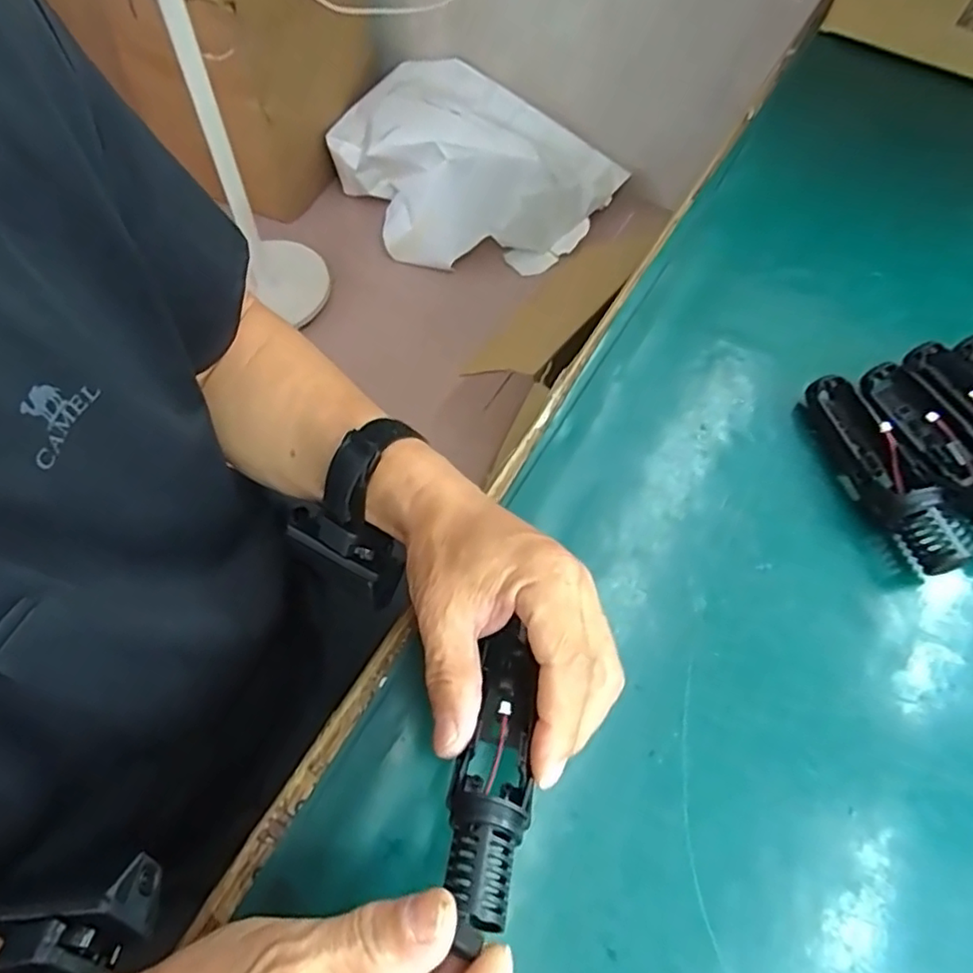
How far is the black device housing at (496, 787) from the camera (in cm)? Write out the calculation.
Edges: (509, 620), (472, 959)
Real size: about 14.2 cm
Apparent size = sqrt((509 - 472)^2 + (959 - 620)^2) = 341 px
Focal length: about 630 px
Distance = focal length * real size / apparent size = 630 * 14.2 / 341 = 26.2 cm
